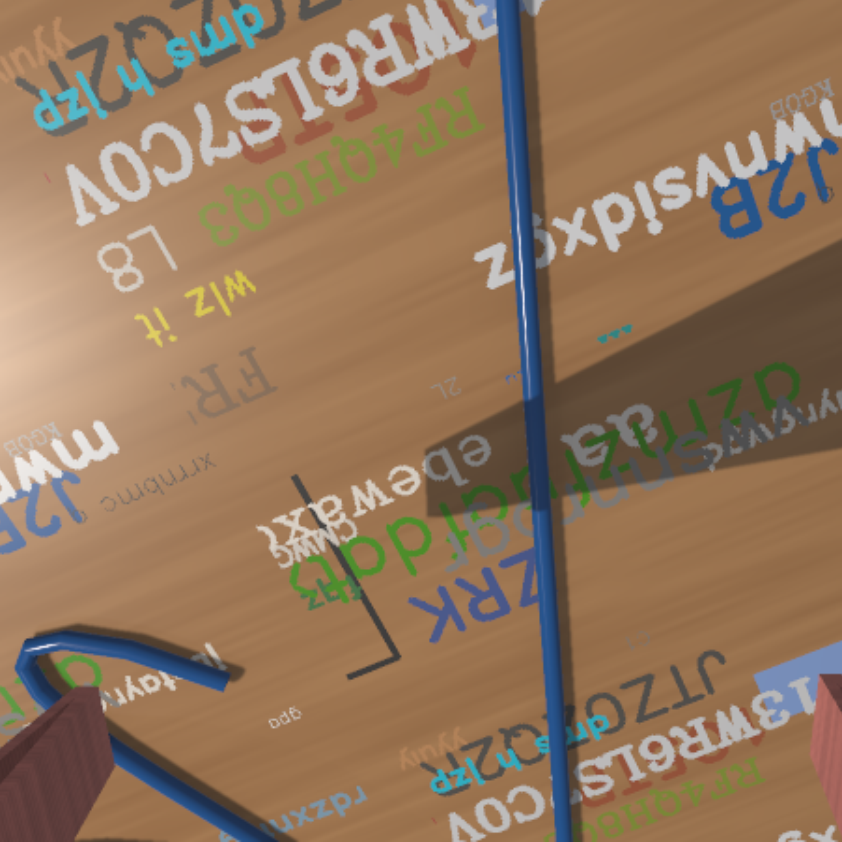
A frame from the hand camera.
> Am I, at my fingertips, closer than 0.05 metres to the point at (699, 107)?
No.
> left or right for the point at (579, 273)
right
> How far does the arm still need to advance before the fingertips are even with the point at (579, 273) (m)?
0.055
